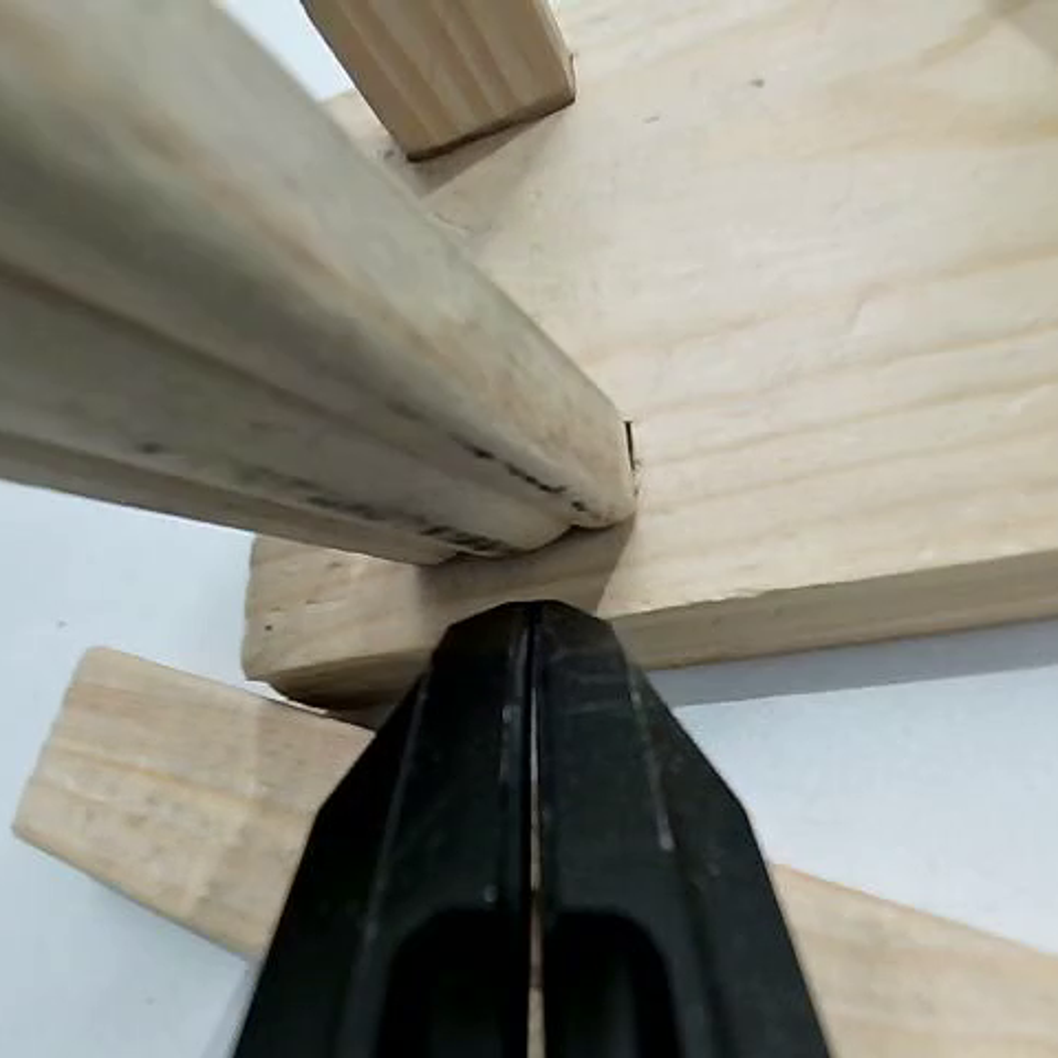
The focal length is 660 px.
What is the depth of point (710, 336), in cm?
10.0
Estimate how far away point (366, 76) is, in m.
0.126
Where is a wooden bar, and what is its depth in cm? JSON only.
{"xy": [109, 270], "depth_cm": 3.9}
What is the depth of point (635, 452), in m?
0.096
